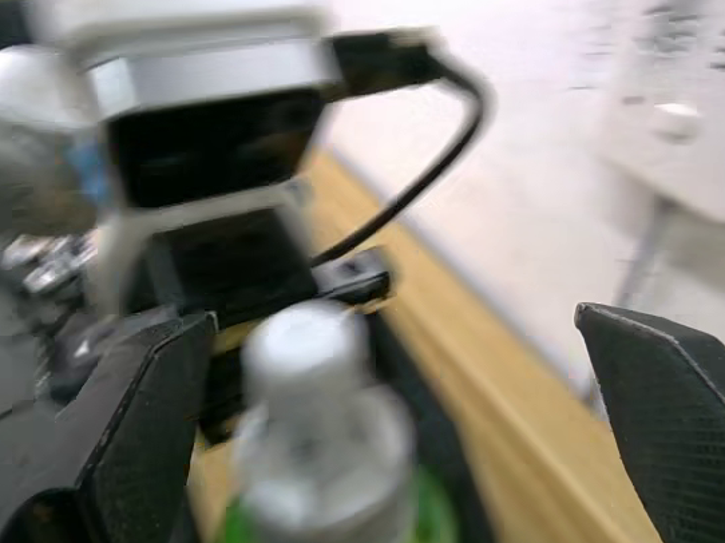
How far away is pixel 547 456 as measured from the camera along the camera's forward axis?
0.317m

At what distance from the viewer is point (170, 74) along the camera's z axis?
9.3cm

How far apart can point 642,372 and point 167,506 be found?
0.075m

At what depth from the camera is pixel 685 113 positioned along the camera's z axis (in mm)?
223

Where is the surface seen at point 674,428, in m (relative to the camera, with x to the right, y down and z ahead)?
(0.045, 0.022, 0.074)

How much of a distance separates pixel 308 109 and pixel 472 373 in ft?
0.960

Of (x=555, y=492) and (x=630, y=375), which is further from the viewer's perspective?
(x=555, y=492)

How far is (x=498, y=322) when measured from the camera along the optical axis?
1.313ft

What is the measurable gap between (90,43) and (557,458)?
0.321 m

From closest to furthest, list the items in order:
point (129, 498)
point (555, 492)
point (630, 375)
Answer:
point (129, 498) < point (630, 375) < point (555, 492)

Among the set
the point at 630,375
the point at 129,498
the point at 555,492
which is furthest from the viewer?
the point at 555,492

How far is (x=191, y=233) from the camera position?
0.133 metres

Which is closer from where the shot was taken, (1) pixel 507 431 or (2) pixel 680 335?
(2) pixel 680 335

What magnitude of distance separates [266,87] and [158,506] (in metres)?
0.074

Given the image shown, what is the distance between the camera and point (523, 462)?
0.315 m

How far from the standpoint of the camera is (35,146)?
214 millimetres

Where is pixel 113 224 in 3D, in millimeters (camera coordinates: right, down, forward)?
(-65, -12, 133)

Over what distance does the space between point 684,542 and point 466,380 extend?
29.5cm

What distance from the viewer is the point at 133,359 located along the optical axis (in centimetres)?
7.5

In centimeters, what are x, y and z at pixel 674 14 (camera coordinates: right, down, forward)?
(13.3, -11.0, 21.9)

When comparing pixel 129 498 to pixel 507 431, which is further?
pixel 507 431

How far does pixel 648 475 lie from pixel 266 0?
0.350 feet

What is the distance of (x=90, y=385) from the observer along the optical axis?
0.070 m
